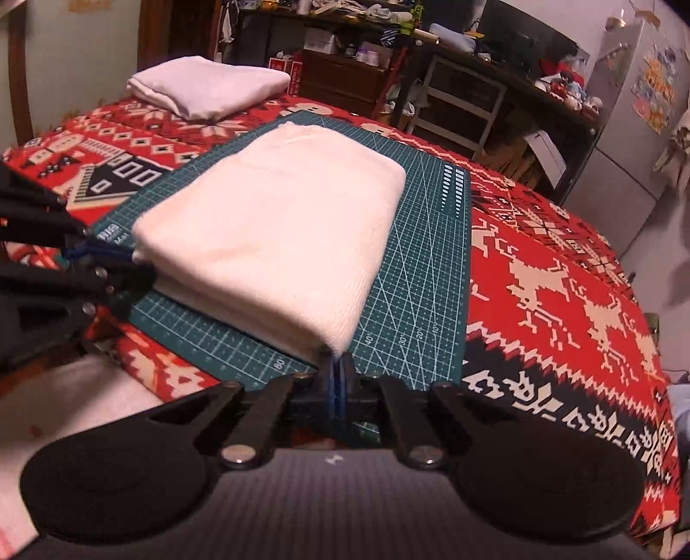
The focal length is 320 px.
Please report the distance between the lens and pixel (236, 47). No need to be exact. -> I'd say 1.63 metres.
Please report the distance between the lens and pixel (177, 196). No need to be exact. -> I'd say 0.19 metres.
Please report the distance between the lens and pixel (478, 109). No need to be exact. -> I'd say 1.52 metres.
Please report the distance between the lens and pixel (297, 10). No need to be exact. -> I'd say 1.40 metres.
Please report the distance between the lens and pixel (462, 270). No need to be exact. -> I'd say 0.27 metres.
Please report the distance between the lens and pixel (597, 262). No need to be exact. -> I'd say 0.39 metres.
Calculate the distance from pixel (597, 262) to pixel (409, 239). No need to be exact. -> My estimate is 0.37 metres.
